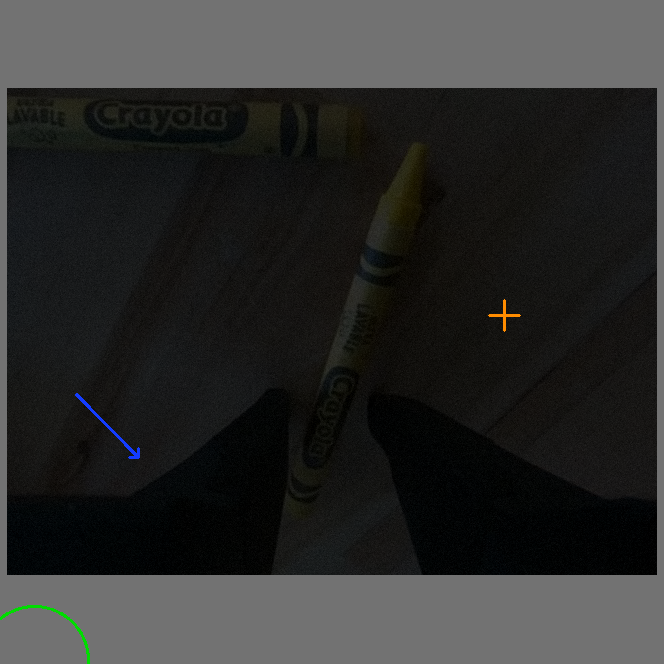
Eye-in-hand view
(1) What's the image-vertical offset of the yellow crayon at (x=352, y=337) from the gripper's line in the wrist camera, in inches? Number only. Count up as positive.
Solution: 1.0
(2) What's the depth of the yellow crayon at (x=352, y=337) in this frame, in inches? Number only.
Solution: 3.5
